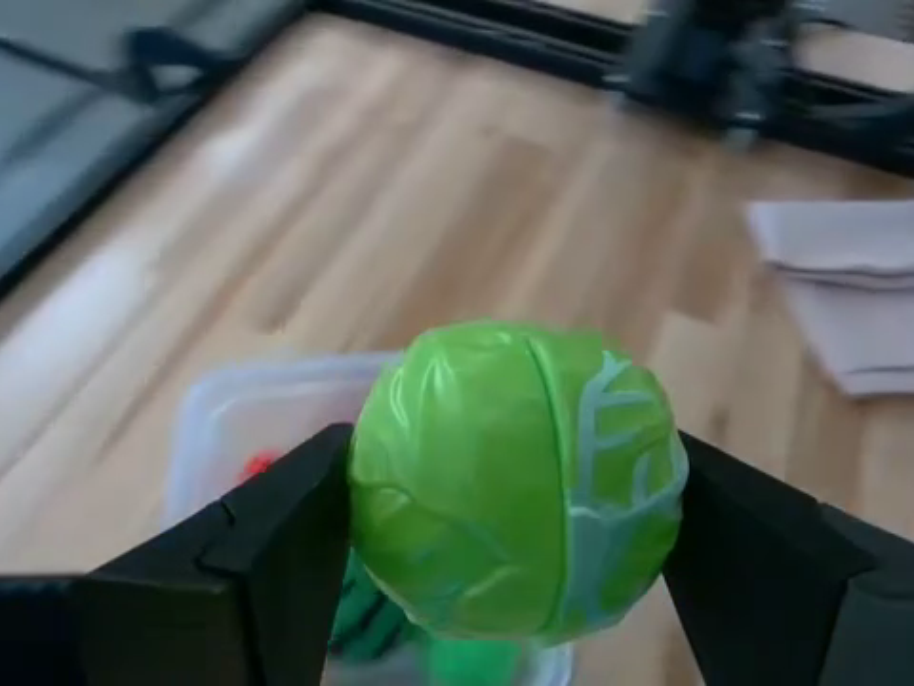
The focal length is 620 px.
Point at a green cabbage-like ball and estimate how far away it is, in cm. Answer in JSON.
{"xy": [518, 475], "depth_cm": 8.2}
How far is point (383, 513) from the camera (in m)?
0.088
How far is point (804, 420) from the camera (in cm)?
37.0
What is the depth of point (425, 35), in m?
0.581
